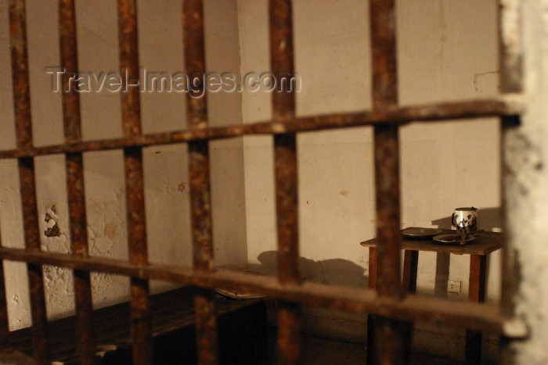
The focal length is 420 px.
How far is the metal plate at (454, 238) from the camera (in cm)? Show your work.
Edges: (432, 238), (476, 238)
Real size ≈ 18.5 cm
Size in the image = 476 - 432 = 44 px
Depth = focal length · real size / size in the image = 420 · 18.5 / 44 = 176.6 cm
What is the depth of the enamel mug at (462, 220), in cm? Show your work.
Edges: (467, 207), (467, 233)
Real size ≈ 11.4 cm
Size in the image = 233 - 207 = 26 px
Depth = focal length · real size / size in the image = 420 · 11.4 / 26 = 184.2 cm
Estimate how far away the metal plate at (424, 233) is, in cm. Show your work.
Edges: (401, 233), (442, 231)
Real size ≈ 19.5 cm
Size in the image = √((442 - 401)² + (233 - 231)²) = 41 px
Depth = focal length · real size / size in the image = 420 · 19.5 / 41 = 199.8 cm
